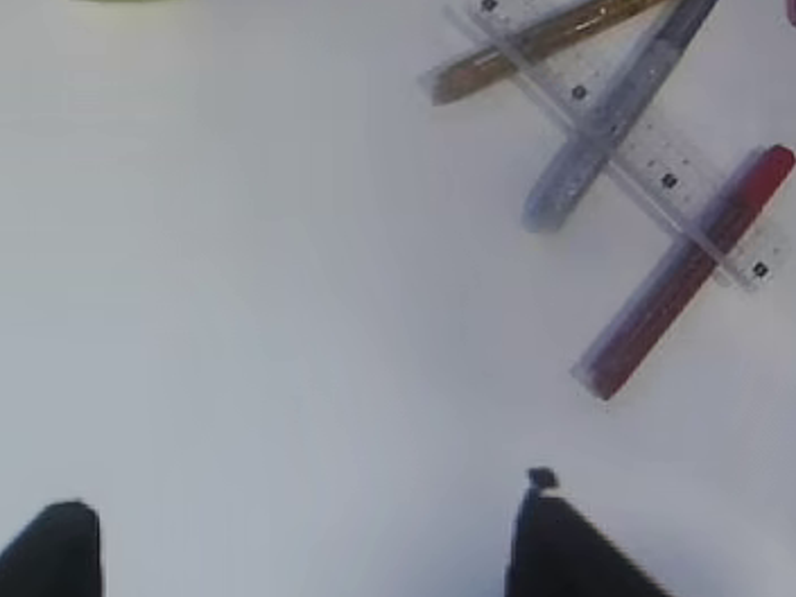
Q: from the fingertips, is the glue sticks near (x=623, y=120) under 60 cm away
(Y/N)
A: Y
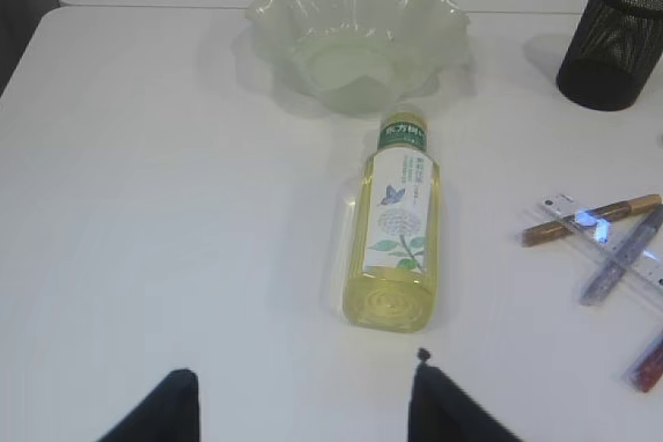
Q: from the fingertips, is the bottle under 40 cm away
(Y/N)
A: Y
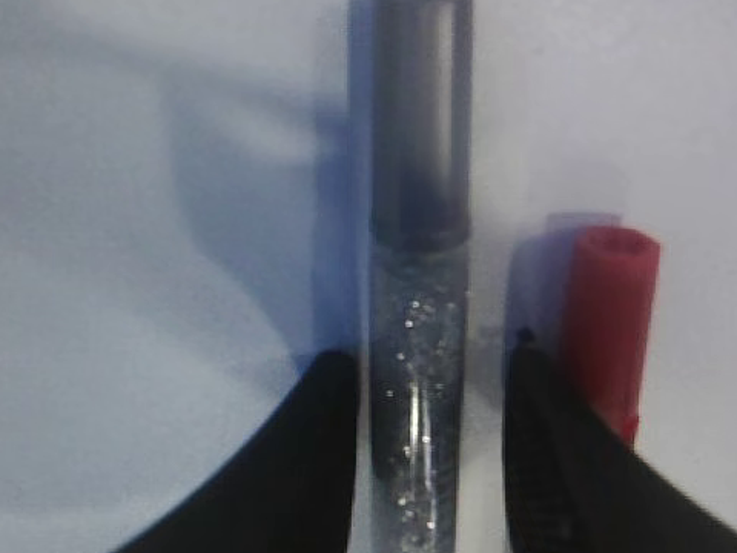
Q: from the fingertips, is the silver glue tube near (x=418, y=232) under 1.5 cm away
(Y/N)
A: N
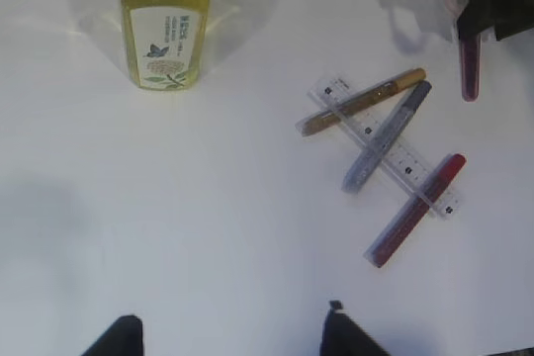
Q: from the fingertips, is the bottle near (x=166, y=40) under 20 cm away
(Y/N)
A: N
